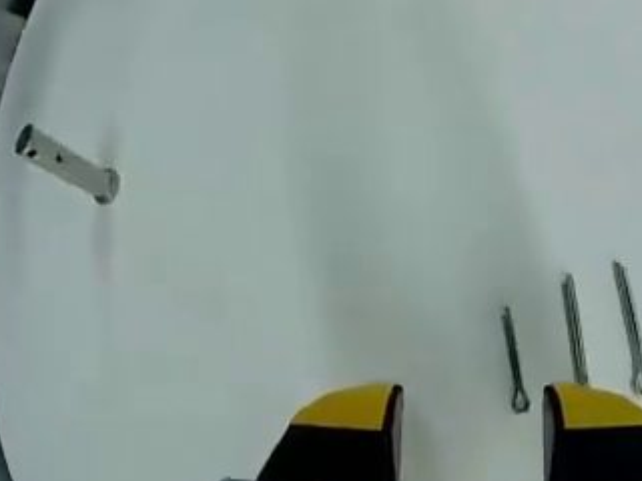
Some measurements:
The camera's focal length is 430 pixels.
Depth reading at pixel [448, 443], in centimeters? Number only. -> 13.2
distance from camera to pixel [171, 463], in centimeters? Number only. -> 16.3
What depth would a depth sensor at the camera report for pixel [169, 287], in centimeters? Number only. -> 17.8
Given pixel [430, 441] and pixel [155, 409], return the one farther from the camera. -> pixel [155, 409]
